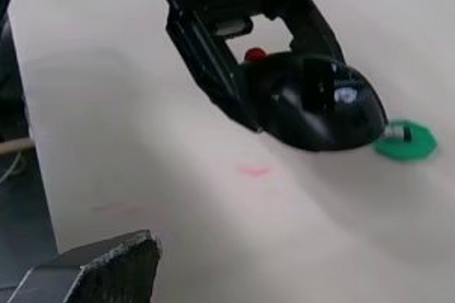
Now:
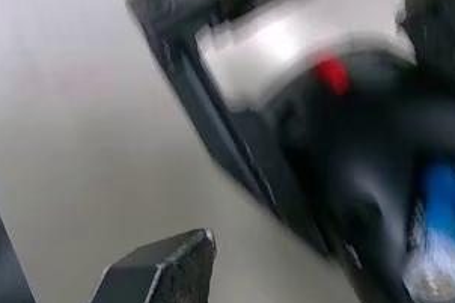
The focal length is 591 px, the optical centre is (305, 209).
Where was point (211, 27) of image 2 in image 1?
moved
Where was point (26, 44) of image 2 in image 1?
[95, 184]
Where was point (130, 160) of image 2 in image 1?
hidden
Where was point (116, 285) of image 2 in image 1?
on the gripper
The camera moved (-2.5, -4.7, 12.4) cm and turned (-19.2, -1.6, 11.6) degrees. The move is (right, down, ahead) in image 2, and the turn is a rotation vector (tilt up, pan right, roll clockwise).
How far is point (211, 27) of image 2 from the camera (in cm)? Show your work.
Same point in image 1: it moved, so can't triangulate
Depth ≈ 15.4 cm
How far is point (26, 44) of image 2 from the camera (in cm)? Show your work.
Same point in image 1: (95, 184)
Lens distortion: small
Corrected for the turn = (95, 184) rotated by (19.2, 1.6, -11.6) degrees = (80, 23)
Disparity in x = 80 − 26 = 54 px
Pixels from centre = 80 − 305 = -225 px
Depth = (focal length × move right − pixels from centre × move ahead) ÷ disparity = (591 × (-2.5) − (-225) × 12.4) ÷ 54 = (-1477.5 − (-2790)) ÷ 54 = 1312.5 ÷ 54 = 24.3 cm
